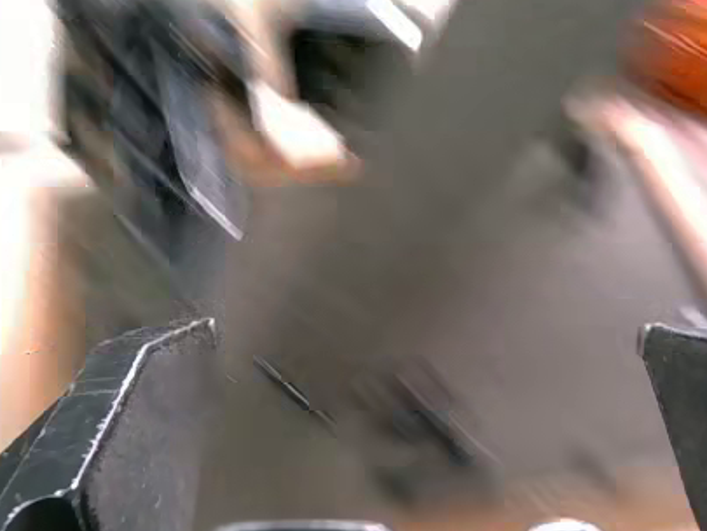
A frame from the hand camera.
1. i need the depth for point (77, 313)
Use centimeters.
Close to 24.0 centimeters.
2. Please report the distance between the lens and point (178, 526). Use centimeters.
8.2 centimeters.
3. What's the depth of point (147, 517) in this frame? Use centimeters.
7.2 centimeters or so.
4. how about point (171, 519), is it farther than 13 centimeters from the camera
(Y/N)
N
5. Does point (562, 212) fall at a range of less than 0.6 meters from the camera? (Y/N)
Y
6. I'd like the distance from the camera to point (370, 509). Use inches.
The camera is 7.5 inches from point (370, 509).
